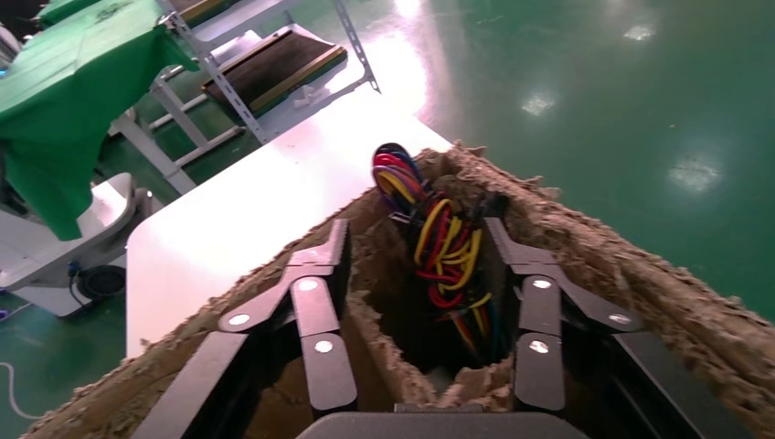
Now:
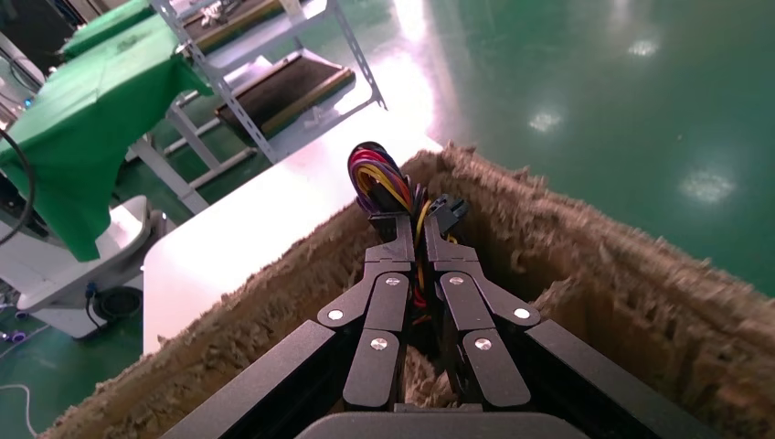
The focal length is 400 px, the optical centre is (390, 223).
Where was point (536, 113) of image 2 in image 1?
[530, 97]
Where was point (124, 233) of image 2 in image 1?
[108, 211]
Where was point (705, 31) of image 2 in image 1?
[702, 18]
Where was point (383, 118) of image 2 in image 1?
[375, 100]
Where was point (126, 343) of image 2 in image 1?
[112, 322]
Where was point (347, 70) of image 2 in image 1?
[339, 48]
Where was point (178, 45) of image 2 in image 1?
[161, 16]
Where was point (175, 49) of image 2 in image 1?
[158, 20]
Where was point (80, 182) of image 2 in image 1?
[60, 158]
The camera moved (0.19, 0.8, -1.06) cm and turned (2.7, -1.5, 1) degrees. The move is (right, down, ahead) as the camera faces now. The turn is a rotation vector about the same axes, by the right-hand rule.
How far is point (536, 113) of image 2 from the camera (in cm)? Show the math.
In image 1: (530, 97)
Lens distortion: small
Corrected for the turn = (530, 97) rotated by (-2.7, 1.5, -1) degrees = (538, 114)
Parallax in x = 538 - 536 = 2 px, too small to triangulate
Depth ≈ 183.3 cm
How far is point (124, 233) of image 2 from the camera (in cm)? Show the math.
In image 1: (108, 211)
Lens distortion: small
Corrected for the turn = (108, 211) rotated by (-2.7, 1.5, -1) degrees = (123, 235)
Parallax in y = 235 - 233 = 2 px, too small to triangulate
Depth ≈ 169.1 cm
